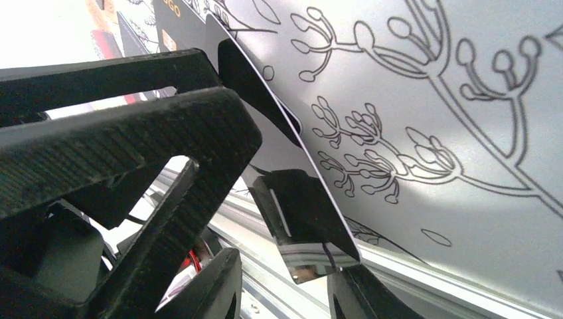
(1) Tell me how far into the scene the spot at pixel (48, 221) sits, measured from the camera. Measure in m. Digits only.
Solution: 0.098
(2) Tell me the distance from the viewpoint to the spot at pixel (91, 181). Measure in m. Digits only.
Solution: 0.049
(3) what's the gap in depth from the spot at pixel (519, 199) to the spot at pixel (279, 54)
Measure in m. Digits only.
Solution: 0.027
